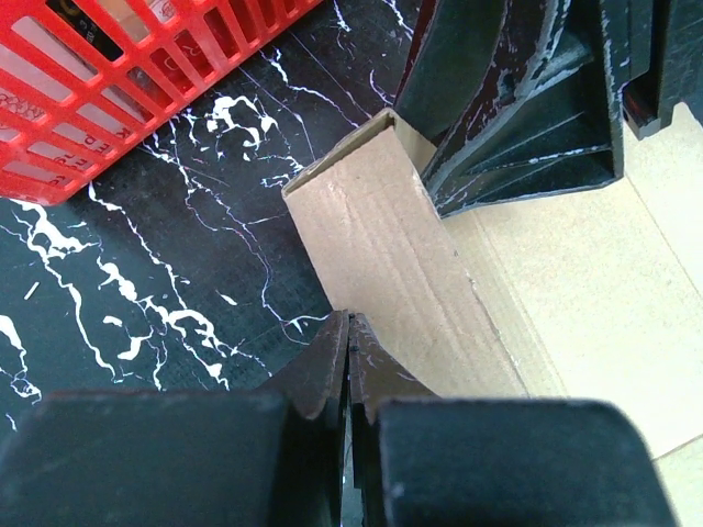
How far does point (657, 366) lie from the point of view of this shot (cm)?
Answer:
21.8 centimetres
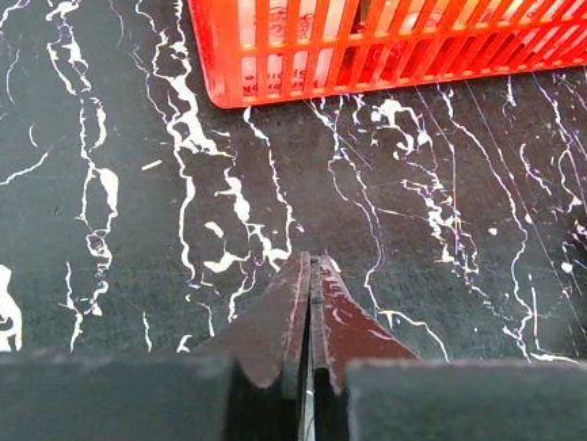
How far does point (103, 166) lie from the point of view of this shot (cm)?
Answer:
30.5 centimetres
